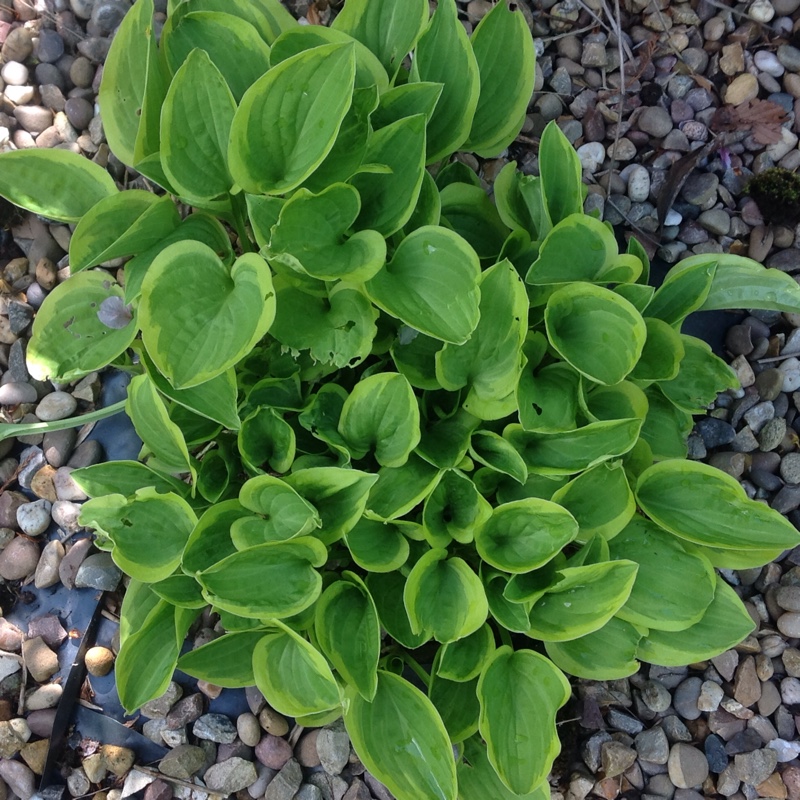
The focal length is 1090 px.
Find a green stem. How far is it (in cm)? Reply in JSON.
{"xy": [240, 220], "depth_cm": 50.3}
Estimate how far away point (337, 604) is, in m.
0.487
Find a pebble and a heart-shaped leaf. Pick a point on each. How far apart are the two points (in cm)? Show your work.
Pebble: pixel (333, 748), depth ≈ 53.9 cm
Heart-shaped leaf: pixel (199, 128), depth ≈ 45.2 cm
Difference in the image plane ≈ 29.0 cm
Depth difference = 53.9 − 45.2 = 8.7 cm
Total distance = √(difference in the image plane² + depth difference²) = √(29.0² + 8.7²) = 30.3 cm
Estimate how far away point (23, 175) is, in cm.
48.2
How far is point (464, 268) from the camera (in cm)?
45.3
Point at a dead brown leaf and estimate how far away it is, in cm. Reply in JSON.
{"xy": [751, 120], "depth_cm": 62.1}
